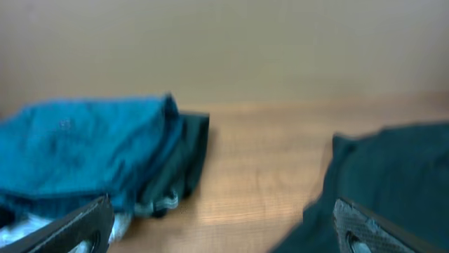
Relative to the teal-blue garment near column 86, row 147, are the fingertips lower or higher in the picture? lower
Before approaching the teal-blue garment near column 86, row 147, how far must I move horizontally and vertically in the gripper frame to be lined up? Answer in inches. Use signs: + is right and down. [-7.0, 3.1]
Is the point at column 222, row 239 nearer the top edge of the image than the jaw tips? no
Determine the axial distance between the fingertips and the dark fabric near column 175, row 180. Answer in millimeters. 169
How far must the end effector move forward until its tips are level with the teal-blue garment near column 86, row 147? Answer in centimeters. 17.7
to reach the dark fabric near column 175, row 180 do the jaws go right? no
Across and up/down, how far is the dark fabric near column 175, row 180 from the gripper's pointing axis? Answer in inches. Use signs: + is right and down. [-2.6, 4.9]
